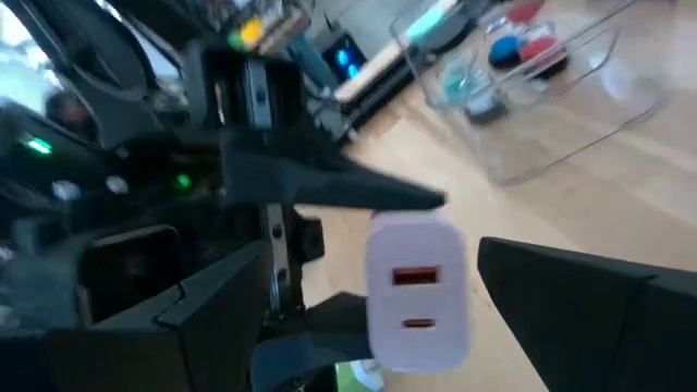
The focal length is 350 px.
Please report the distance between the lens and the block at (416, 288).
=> 3.9 in
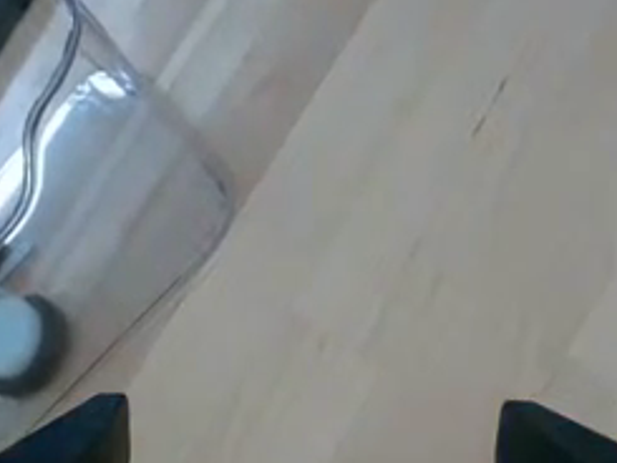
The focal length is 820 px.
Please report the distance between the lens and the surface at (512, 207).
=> 10.7 in
